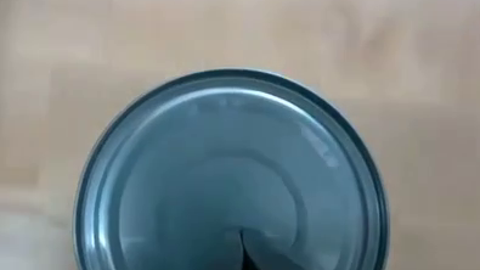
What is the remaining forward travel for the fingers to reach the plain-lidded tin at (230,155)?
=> About 2.3 cm, forward only.
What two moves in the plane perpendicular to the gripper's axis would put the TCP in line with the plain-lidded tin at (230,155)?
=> Shift 0.3 cm left and 2.2 cm up.
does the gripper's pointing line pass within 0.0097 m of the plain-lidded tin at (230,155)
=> No
